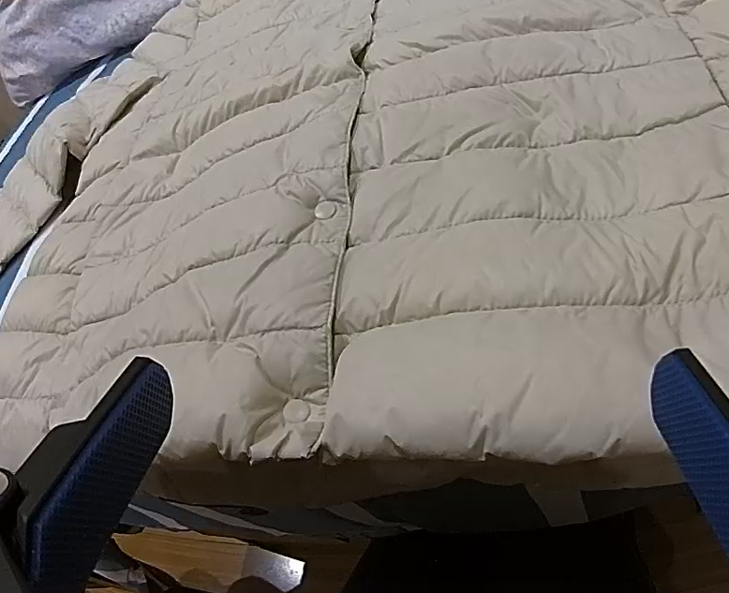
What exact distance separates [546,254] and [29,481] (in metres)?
0.187

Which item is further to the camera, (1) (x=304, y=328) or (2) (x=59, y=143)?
(2) (x=59, y=143)

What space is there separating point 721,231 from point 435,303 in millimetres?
113

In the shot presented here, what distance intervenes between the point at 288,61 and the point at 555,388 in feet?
1.007

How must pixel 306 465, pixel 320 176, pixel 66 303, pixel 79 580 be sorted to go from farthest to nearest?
pixel 66 303, pixel 320 176, pixel 306 465, pixel 79 580

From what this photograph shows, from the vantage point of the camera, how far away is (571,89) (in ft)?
0.841

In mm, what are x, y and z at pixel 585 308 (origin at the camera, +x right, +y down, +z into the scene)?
(77, 6, 192)

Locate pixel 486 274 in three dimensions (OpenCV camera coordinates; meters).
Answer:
(0.046, -0.008, 0.215)

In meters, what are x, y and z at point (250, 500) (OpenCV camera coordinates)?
(-0.050, 0.090, 0.238)

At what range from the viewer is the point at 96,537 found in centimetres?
8.2

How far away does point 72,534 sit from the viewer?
0.247ft

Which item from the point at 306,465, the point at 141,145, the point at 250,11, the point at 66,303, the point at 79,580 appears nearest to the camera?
the point at 79,580

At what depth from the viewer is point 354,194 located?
269 mm

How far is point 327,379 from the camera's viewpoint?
0.717 feet

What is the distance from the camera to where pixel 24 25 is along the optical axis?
66.2 centimetres

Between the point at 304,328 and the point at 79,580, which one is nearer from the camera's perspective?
the point at 79,580

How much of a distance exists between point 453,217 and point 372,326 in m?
0.058

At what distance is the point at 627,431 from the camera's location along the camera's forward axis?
16.7 centimetres

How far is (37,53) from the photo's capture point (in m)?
0.681

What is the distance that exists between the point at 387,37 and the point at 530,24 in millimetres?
97

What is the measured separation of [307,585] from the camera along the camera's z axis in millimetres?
984

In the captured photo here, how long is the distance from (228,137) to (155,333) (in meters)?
0.149

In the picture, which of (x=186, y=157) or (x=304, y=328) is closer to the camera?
(x=304, y=328)
